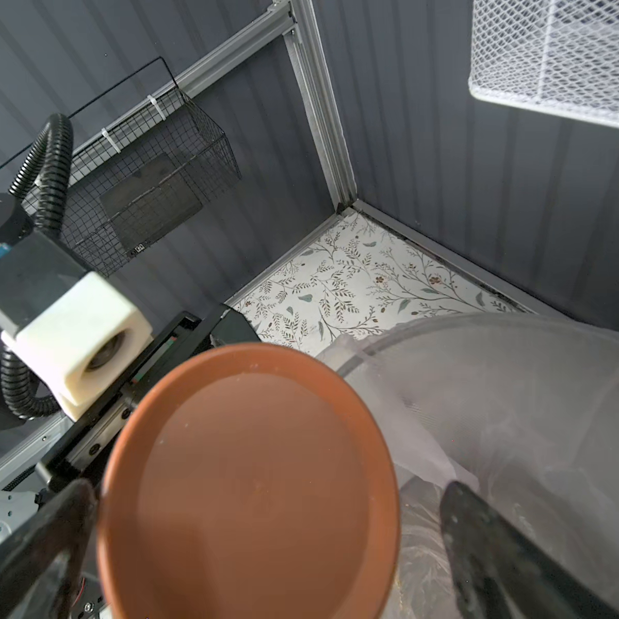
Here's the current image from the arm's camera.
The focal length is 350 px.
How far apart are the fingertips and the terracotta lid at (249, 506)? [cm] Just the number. 0.8
